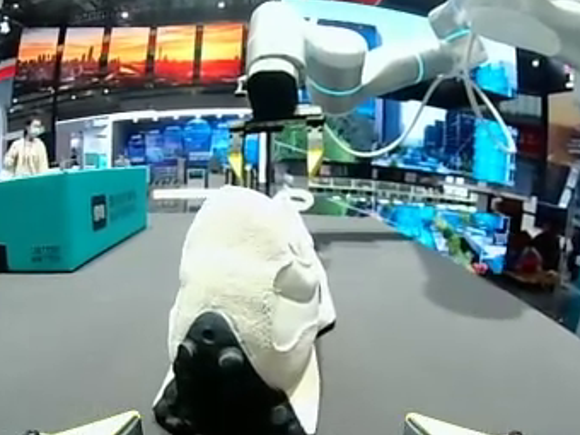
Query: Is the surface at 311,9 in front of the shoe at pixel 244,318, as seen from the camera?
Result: No
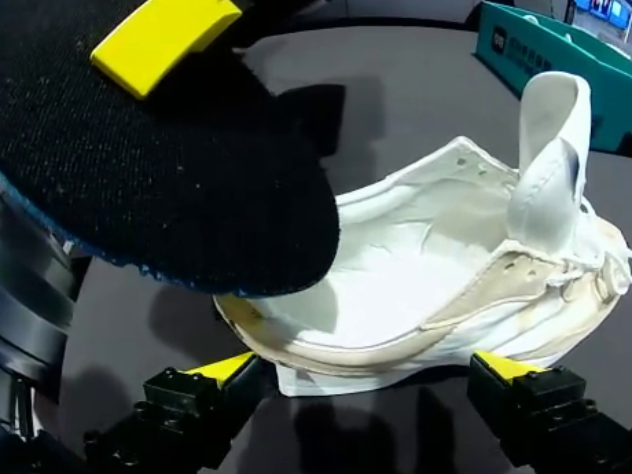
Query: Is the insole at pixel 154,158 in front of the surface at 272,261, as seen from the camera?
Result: Yes
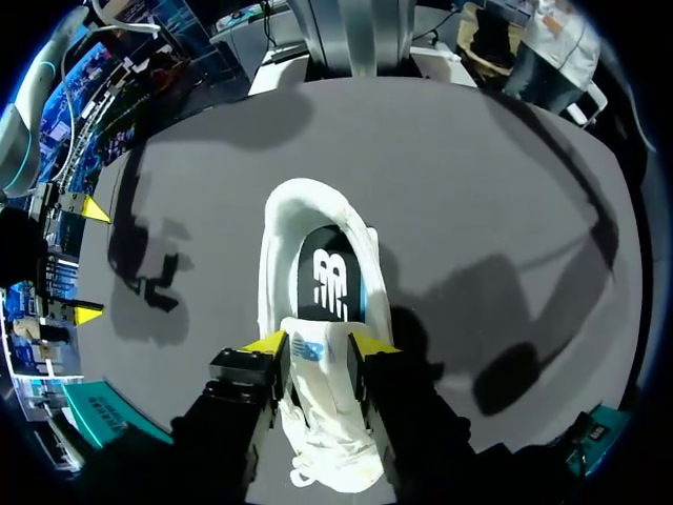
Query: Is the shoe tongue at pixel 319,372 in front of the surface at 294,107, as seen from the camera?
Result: Yes
